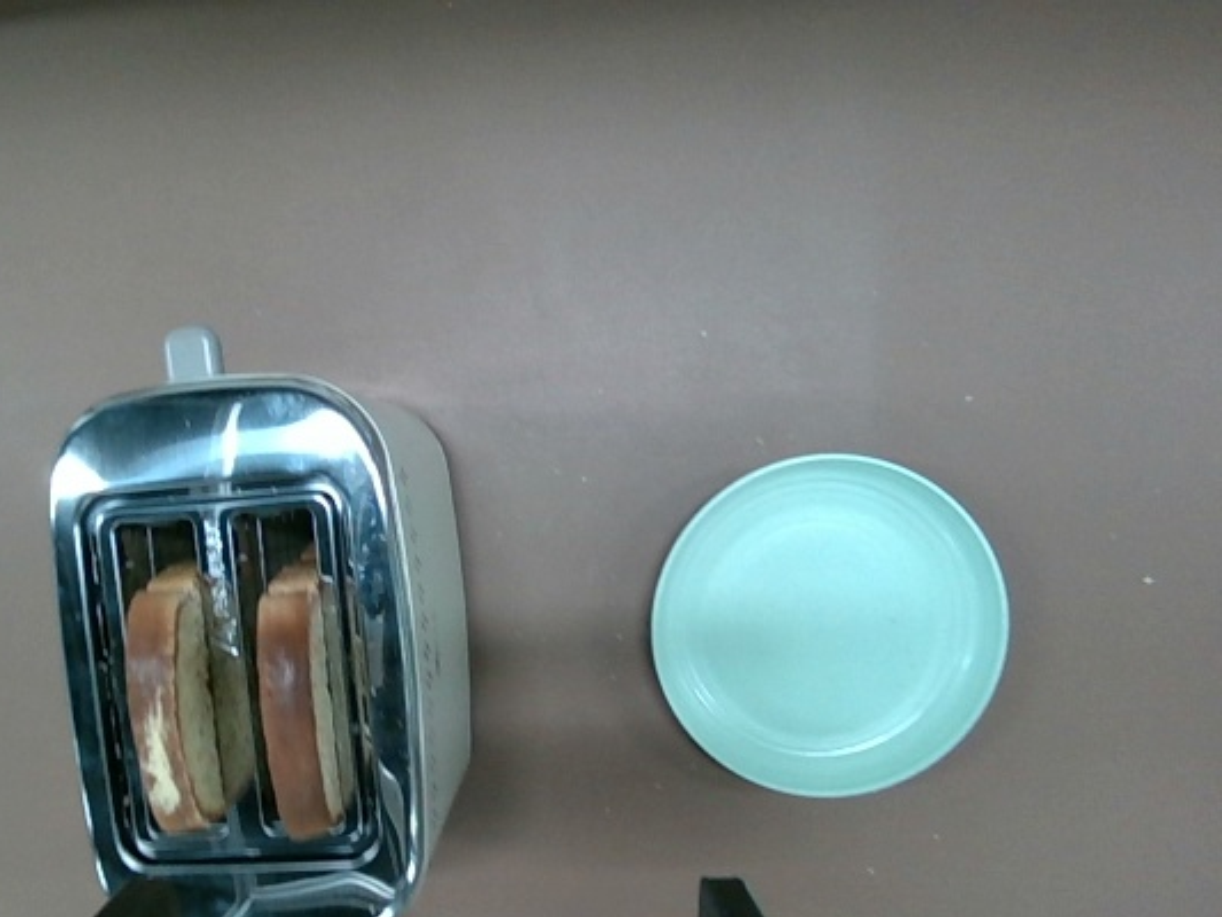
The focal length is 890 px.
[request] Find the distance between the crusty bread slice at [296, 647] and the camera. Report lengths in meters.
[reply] The crusty bread slice at [296, 647] sits about 0.33 metres away.
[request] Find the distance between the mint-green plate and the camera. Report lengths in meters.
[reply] The mint-green plate sits about 0.52 metres away.
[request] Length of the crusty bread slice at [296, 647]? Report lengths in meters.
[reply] Around 0.11 metres, longest side.
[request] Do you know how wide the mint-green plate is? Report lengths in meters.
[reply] Best guess: 0.20 metres.
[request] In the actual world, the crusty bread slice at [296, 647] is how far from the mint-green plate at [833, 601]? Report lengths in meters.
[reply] Looks like 0.33 metres.
